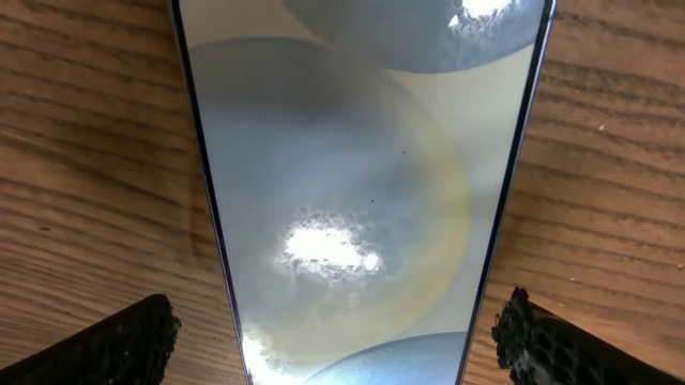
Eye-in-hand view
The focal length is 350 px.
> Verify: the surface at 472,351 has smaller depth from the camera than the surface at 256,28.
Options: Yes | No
No
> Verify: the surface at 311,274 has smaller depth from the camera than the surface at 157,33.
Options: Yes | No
No
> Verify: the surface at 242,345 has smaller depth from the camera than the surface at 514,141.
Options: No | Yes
No
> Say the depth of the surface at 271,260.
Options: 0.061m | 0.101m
0.101m
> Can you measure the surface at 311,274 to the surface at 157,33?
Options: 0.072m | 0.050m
0.072m
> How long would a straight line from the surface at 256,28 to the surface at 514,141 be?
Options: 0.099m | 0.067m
0.067m
